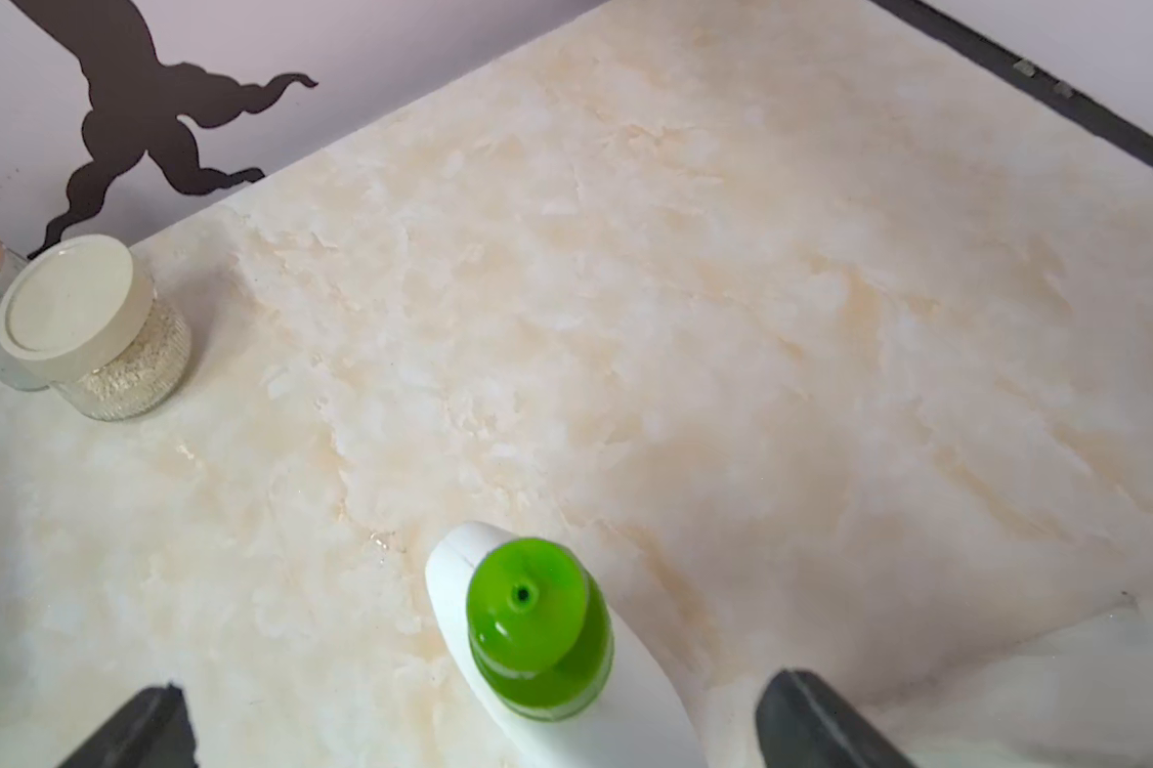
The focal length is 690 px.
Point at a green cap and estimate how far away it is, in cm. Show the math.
Pixel: (540, 623)
Edge pixels: (526, 537), (552, 720)
Size in pixels = √((552 - 526)² + (720 - 537)²) = 185 px
Real size ≈ 3.6 cm
Distance from the camera = focal length × real size / size in pixels = 690 × 3.6 / 185 = 13.4 cm
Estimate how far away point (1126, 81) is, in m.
0.420
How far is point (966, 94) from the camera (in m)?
0.439
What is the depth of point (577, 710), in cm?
14.5
